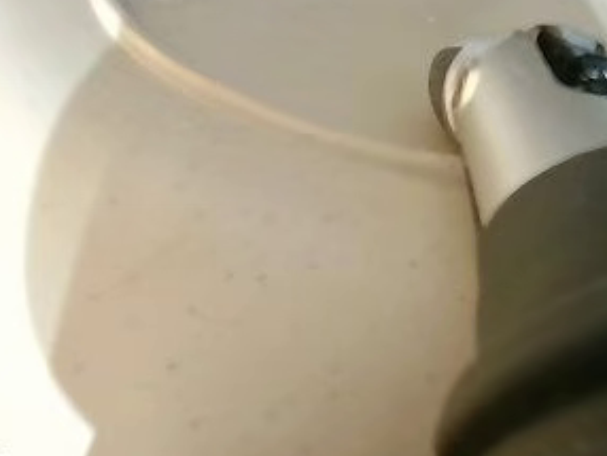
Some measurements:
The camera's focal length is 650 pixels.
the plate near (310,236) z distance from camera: 8.0 cm.
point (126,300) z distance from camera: 8.4 cm.
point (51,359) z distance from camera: 8.5 cm.
